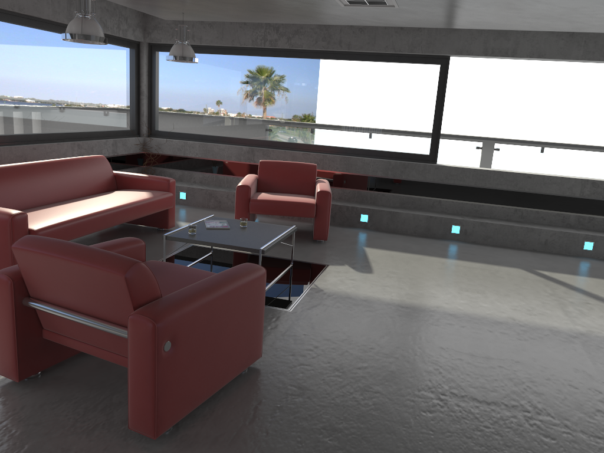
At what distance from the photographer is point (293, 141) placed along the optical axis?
8134 millimetres

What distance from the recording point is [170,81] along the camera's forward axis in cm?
850

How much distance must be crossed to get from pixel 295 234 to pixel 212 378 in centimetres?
410

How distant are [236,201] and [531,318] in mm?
3543

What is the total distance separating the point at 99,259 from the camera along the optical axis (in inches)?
99.0

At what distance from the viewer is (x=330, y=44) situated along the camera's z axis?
750 centimetres

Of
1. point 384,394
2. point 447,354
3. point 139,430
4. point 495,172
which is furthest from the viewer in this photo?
point 495,172

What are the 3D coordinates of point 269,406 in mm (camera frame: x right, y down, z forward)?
(-181, 1009, 2939)

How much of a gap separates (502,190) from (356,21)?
310 cm

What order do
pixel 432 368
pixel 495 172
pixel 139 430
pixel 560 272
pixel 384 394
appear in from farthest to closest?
pixel 495 172, pixel 560 272, pixel 432 368, pixel 384 394, pixel 139 430

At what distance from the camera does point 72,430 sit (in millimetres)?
2606

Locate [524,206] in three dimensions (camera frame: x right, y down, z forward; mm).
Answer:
(3072, -281, 7216)

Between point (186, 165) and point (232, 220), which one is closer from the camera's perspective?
point (232, 220)

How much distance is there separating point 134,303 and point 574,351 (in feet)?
10.6

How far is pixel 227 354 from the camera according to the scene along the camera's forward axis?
2.97m

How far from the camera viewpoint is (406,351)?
3.73m

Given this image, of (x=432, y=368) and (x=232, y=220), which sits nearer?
(x=432, y=368)

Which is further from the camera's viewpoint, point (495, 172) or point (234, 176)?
point (234, 176)

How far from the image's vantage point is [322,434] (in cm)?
272

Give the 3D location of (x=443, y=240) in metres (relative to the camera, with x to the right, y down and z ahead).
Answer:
(1.92, 0.20, 7.10)

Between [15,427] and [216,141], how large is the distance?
20.6 ft

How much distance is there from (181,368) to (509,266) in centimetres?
460

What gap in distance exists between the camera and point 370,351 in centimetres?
370
